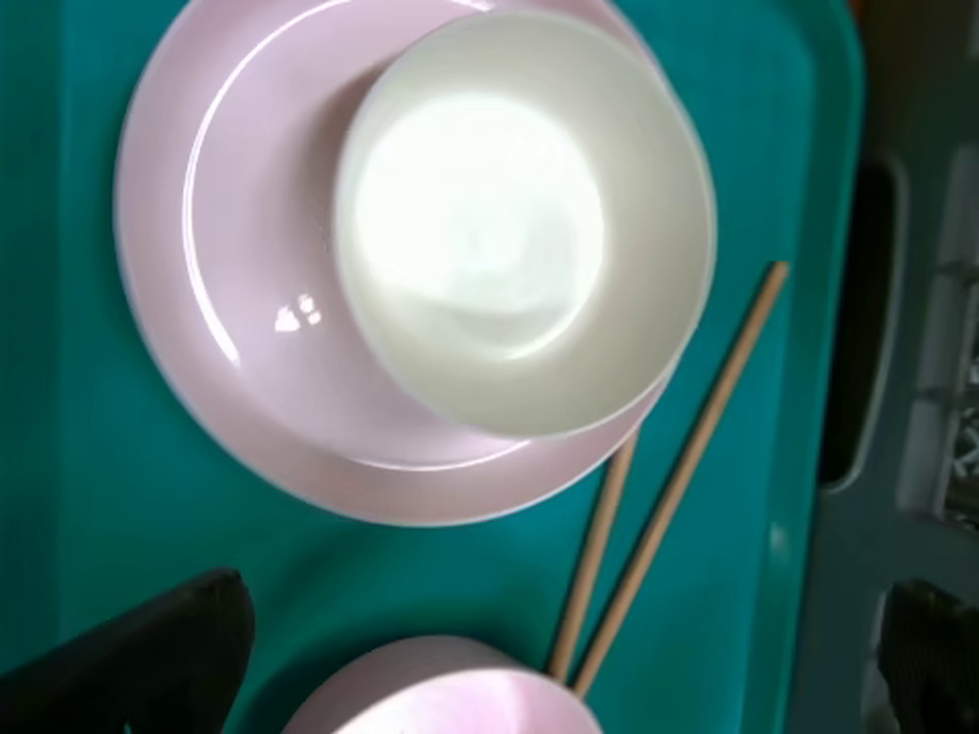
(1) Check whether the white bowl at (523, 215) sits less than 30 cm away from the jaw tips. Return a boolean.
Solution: True
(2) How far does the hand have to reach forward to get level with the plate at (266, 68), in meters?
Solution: 0.14 m
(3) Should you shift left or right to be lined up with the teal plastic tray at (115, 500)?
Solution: Left
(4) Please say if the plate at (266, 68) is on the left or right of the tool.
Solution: Left
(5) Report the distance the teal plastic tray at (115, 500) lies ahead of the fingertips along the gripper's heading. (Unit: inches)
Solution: 3 in
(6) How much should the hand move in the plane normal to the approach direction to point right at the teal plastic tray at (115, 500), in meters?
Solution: 0.13 m to the left, 0.05 m down
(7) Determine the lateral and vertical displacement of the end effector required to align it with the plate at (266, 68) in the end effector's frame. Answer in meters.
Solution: 0.09 m to the left, 0.07 m up
